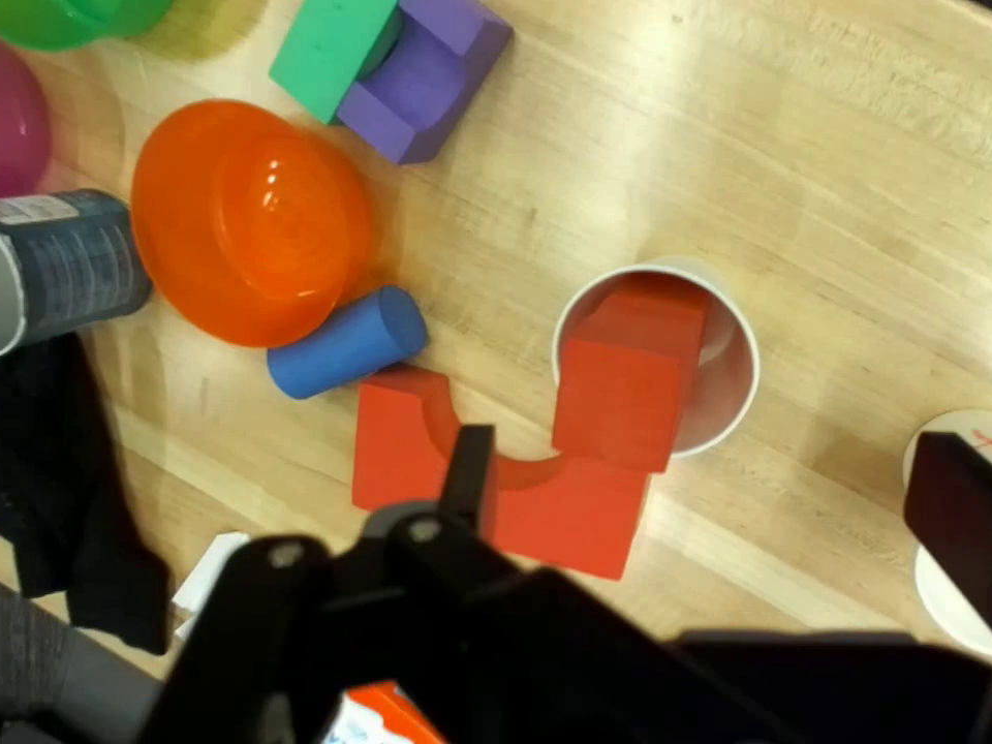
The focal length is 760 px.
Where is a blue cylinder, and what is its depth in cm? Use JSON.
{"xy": [343, 346], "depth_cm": 37.7}
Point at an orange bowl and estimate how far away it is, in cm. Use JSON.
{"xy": [250, 222], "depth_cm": 41.1}
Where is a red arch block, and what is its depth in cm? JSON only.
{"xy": [565, 517], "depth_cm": 38.0}
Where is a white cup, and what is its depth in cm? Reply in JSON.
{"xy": [731, 413], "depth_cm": 29.5}
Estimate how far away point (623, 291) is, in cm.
30.2
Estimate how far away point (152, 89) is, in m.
0.41
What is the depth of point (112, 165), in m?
0.43
